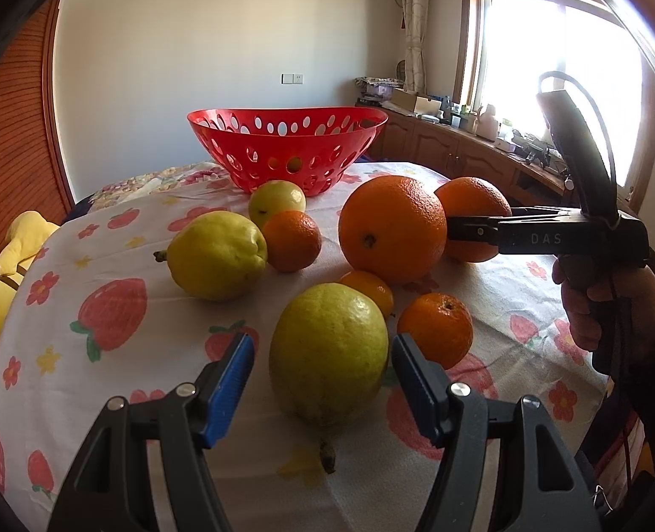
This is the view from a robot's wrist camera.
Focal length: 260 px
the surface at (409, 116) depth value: 149.7 centimeters
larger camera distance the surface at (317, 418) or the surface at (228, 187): The surface at (228, 187)
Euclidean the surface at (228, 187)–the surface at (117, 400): 31.2 centimeters
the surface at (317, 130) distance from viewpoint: 38.0 centimeters
